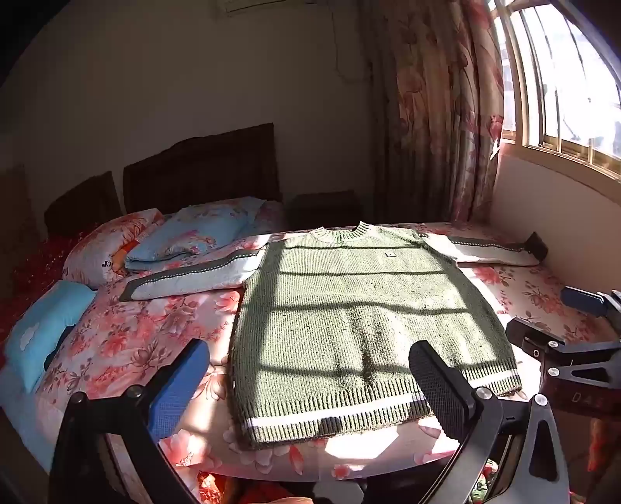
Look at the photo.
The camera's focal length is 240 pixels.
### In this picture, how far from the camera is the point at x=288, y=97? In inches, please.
56.9

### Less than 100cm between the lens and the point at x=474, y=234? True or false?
True.

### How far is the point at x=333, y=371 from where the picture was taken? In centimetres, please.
27.9

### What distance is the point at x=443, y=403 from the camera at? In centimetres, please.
6.9

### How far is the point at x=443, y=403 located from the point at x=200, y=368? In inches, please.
4.0

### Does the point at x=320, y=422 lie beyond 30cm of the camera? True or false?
False.

